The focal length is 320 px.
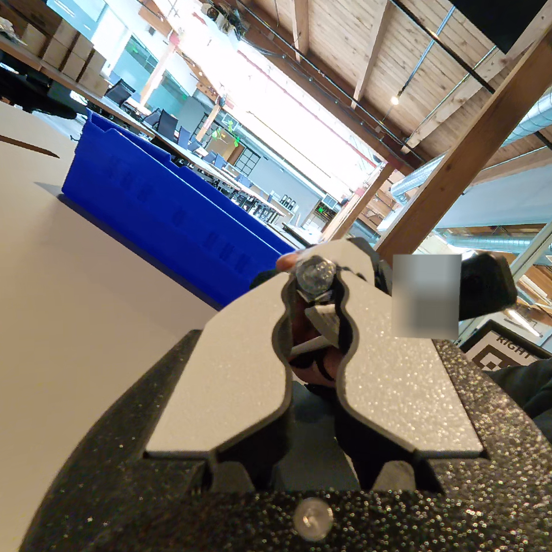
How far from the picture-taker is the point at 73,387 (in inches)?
7.46

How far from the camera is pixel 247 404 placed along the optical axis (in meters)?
0.072

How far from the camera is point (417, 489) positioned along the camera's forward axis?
0.057 metres

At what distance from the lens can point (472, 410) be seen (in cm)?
6.4

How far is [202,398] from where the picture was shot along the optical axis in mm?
75

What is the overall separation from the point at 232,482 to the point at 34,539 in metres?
0.031

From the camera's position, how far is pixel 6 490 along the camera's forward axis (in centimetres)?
13.0

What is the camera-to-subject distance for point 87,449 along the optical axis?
0.066 meters

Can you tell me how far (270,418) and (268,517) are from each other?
0.021 meters

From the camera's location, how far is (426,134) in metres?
4.886

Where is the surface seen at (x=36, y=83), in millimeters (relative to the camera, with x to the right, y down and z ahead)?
(-1383, -1113, 2226)

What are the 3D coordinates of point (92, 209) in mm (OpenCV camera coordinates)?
(-217, -77, 434)

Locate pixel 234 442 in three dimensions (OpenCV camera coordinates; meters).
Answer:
(-0.008, 0.034, 0.064)

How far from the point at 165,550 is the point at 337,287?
0.304 feet

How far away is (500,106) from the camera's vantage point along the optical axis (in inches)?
62.76
